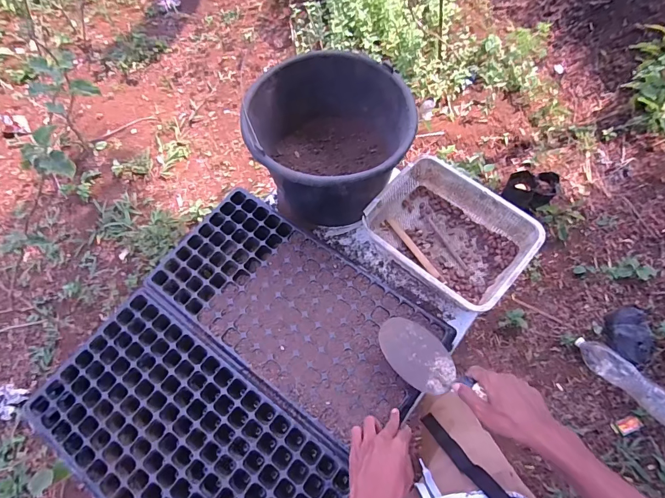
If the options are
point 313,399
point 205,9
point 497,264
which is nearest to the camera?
point 313,399

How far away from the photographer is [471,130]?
171.5cm

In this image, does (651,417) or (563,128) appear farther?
(563,128)

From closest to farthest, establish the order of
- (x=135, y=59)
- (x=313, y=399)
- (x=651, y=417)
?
1. (x=313, y=399)
2. (x=651, y=417)
3. (x=135, y=59)

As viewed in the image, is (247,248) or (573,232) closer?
(247,248)

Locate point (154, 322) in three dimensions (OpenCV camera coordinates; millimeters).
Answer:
(-329, 136, 726)

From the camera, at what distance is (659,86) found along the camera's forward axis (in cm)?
173.4

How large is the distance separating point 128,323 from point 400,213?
57.6 centimetres

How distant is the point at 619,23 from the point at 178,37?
235.0 cm

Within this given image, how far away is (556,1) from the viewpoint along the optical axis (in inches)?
86.69

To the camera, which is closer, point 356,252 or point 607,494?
point 607,494

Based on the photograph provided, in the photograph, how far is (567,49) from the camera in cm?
206.7

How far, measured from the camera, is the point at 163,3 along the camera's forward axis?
93.82 inches

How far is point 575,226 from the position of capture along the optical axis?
1.541m

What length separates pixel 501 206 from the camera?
0.753m

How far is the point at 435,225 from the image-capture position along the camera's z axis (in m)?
0.811

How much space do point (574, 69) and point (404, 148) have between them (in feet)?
6.405

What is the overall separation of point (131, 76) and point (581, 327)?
2345 mm

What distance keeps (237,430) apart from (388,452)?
0.865 feet

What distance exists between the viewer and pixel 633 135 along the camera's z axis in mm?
1803

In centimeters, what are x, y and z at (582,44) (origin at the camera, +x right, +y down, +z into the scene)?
(129.9, -106.5, 204.3)

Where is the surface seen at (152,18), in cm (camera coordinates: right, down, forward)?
(-105.9, -136.0, 231.7)

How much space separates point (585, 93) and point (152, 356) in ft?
7.451
